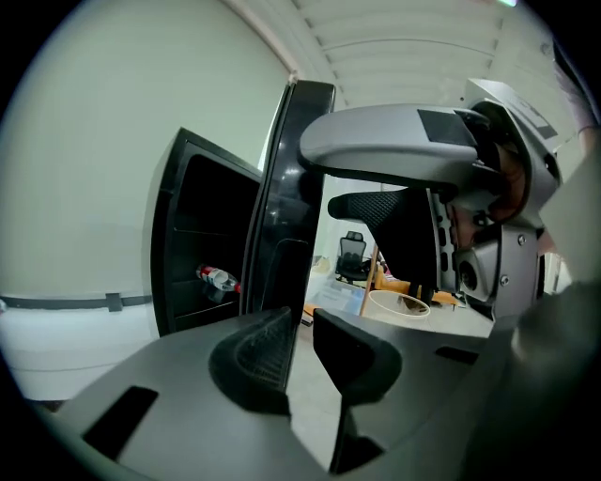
| point x=335, y=230 depth value | 2.55 m |
| straight-line distance point x=264, y=133 to point x=359, y=261 | 2.46 m |
| true distance point x=226, y=145 to point x=225, y=324 | 1.05 m |
| point x=225, y=324-to-point x=264, y=133 depth gap | 0.91 m |
| farther item, point x=317, y=297 vs point x=359, y=261 | Point x=359, y=261 |
| point x=315, y=291 ↔ point x=317, y=297 distance | 0.10 m |
| farther from viewpoint point x=226, y=145 vs point x=315, y=291 | Point x=315, y=291 |
